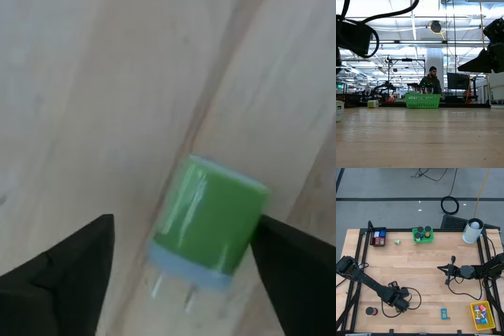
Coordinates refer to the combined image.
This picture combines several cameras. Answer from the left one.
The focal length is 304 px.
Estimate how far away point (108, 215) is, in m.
0.104
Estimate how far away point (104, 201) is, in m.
0.122
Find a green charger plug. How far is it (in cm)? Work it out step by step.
Location: (209, 229)
Endpoints: (184, 278), (228, 169)
Size in pixels = √((228 − 184)² + (278 − 169)²) = 118 px
Real size ≈ 3.6 cm
Distance = focal length × real size ÷ size in pixels = 304 × 3.6 ÷ 118 = 9.3 cm
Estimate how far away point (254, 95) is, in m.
0.109
